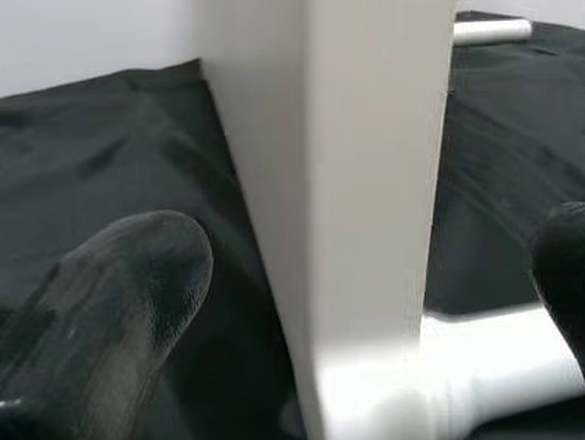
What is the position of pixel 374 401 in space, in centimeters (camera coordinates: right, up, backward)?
(2.8, -6.2, -19.4)

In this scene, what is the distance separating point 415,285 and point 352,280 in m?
0.02

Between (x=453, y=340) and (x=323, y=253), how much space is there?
7.5 centimetres

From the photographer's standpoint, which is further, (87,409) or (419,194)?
(419,194)

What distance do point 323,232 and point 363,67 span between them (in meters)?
0.05

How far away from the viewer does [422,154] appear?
15.9 cm

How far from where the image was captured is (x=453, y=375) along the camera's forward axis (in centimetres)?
20.2

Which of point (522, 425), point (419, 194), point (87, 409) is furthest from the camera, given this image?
point (522, 425)

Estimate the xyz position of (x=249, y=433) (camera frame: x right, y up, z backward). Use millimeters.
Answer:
(-16, -80, -216)

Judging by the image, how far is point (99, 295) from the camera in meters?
0.07

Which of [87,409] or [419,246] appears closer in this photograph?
[87,409]

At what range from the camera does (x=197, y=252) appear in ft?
0.32

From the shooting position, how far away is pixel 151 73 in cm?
60.8

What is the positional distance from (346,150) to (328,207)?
1.8 cm

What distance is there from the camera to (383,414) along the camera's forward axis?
191 mm

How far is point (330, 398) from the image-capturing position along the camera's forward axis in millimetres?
194

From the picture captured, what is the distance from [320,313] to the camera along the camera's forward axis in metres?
0.18

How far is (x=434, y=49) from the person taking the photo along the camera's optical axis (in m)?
0.14

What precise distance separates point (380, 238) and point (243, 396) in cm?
10.0

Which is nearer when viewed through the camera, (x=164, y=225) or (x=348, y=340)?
(x=164, y=225)

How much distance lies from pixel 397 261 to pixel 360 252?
13 mm

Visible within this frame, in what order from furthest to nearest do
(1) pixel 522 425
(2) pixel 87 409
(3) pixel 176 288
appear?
(1) pixel 522 425 > (3) pixel 176 288 > (2) pixel 87 409

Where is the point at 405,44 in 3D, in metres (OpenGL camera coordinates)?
(0.029, 0.045, -0.141)
